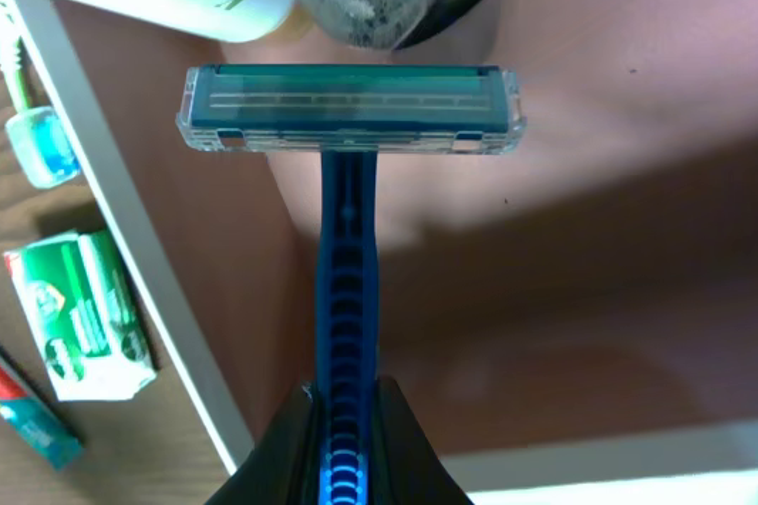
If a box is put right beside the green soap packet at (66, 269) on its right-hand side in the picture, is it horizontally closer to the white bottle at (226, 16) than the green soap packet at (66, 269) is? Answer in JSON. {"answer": "yes"}
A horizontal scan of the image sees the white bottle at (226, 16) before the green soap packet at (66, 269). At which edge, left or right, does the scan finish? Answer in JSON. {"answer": "left"}
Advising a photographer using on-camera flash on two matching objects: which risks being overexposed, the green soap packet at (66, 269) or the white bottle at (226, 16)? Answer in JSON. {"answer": "the white bottle"}
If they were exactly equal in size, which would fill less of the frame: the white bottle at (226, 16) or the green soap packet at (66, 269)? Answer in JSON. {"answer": "the green soap packet"}
